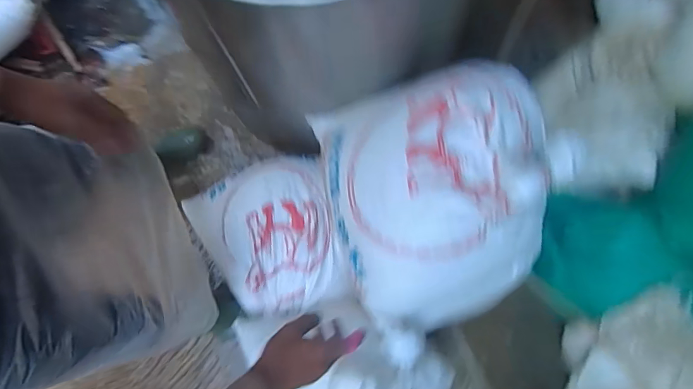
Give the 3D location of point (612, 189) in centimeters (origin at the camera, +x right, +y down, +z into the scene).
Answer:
(69.3, -1.2, 106.1)

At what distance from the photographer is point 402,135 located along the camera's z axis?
0.795 m

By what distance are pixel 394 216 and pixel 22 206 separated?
0.569 meters

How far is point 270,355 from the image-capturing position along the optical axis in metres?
0.521

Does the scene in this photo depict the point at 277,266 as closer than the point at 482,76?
No

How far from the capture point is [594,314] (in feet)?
3.409

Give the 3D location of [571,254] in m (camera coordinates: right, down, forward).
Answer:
(0.593, 0.159, 1.074)

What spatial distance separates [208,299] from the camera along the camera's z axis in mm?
1057

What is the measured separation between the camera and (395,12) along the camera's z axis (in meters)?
1.066

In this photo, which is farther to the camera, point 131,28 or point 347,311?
point 131,28

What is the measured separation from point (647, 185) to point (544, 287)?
359mm

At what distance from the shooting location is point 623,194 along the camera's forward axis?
1043 millimetres

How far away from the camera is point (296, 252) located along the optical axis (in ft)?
3.409

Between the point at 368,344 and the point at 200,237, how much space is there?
574 millimetres

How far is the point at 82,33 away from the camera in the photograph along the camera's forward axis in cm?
140.1

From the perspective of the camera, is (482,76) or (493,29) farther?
(493,29)

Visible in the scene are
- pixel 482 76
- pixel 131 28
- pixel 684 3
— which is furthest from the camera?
pixel 131 28

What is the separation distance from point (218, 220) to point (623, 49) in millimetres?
1191

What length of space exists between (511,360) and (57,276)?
3.596 ft

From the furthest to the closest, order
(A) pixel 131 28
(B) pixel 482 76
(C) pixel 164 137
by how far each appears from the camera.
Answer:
1. (A) pixel 131 28
2. (C) pixel 164 137
3. (B) pixel 482 76

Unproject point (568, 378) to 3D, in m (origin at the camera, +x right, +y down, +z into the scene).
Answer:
(0.586, 0.486, 1.073)

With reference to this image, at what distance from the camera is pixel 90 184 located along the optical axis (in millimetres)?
724

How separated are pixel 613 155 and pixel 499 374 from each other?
0.674 m
